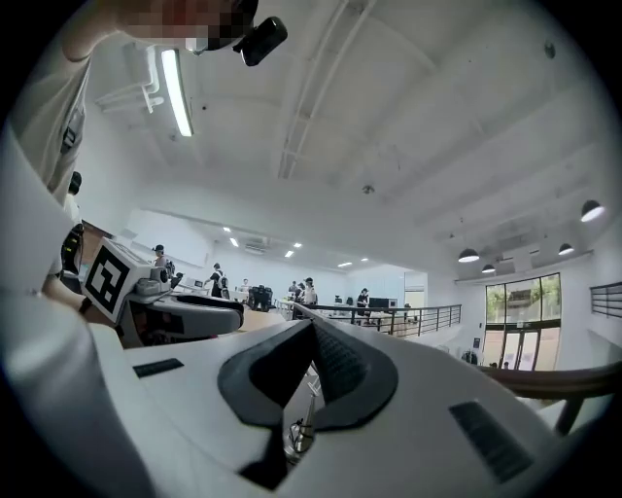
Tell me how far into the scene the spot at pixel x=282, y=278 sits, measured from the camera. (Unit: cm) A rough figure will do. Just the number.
541
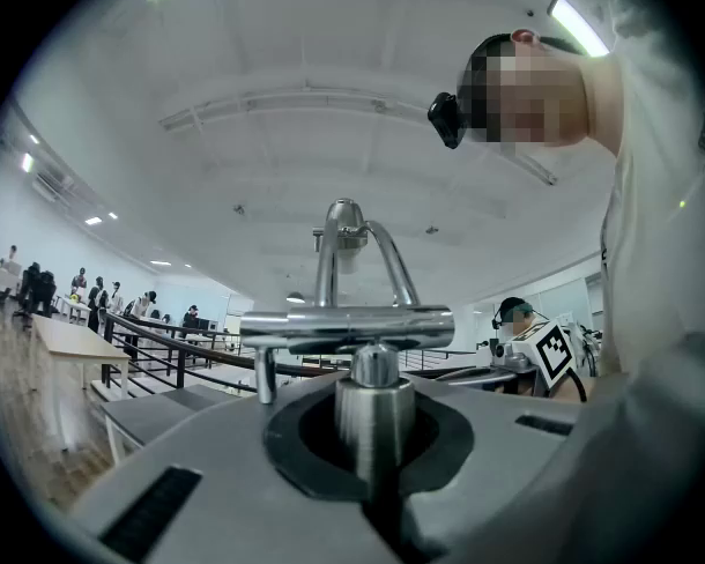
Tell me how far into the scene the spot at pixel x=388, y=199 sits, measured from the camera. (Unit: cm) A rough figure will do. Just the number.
299
